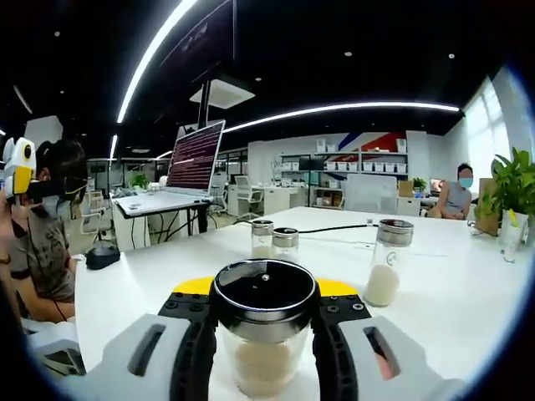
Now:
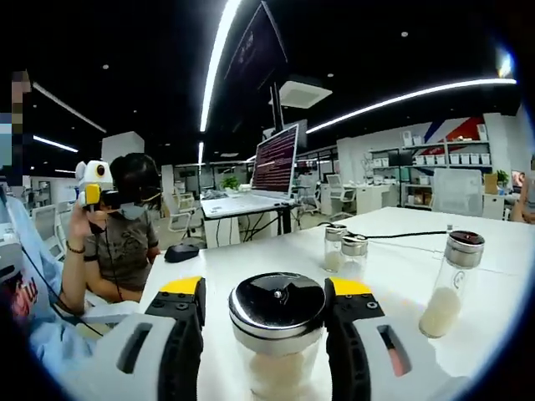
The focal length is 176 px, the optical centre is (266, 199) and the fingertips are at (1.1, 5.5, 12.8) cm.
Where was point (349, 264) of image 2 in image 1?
[280, 256]
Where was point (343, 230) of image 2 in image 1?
[270, 225]
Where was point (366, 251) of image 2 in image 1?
[297, 242]
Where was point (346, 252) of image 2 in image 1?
[278, 244]
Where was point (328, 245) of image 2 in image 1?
[255, 240]
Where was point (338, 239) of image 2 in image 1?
[267, 233]
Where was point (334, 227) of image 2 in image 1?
[260, 223]
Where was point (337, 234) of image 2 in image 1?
[264, 228]
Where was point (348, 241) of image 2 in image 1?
[278, 234]
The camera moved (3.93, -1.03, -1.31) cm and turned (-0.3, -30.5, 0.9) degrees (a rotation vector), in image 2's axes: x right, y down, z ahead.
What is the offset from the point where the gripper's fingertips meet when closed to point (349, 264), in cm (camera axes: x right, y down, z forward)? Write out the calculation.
Match in image 1: (280, 256)
Lens distortion: too large to triangulate
Depth: about 23.8 cm
Right of the camera: about 13.0 cm
Down from the camera: about 10.0 cm
From the fingertips = (right, down, depth) - fingertips = (13.0, 10.0, 23.8) - (1.1, 5.5, 12.8) = (11.9, 4.5, 11.0) cm
Between the fingers? no
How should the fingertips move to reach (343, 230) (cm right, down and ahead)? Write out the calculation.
Match in image 1: (270, 225)
Lens distortion: too large to triangulate
Depth: about 30.6 cm
Right of the camera: about 14.7 cm
Down from the camera: about 5.9 cm
From the fingertips = (right, down, depth) - fingertips = (14.7, 5.9, 30.6) - (1.1, 5.5, 12.8) = (13.6, 0.4, 17.8) cm
Between the fingers? no
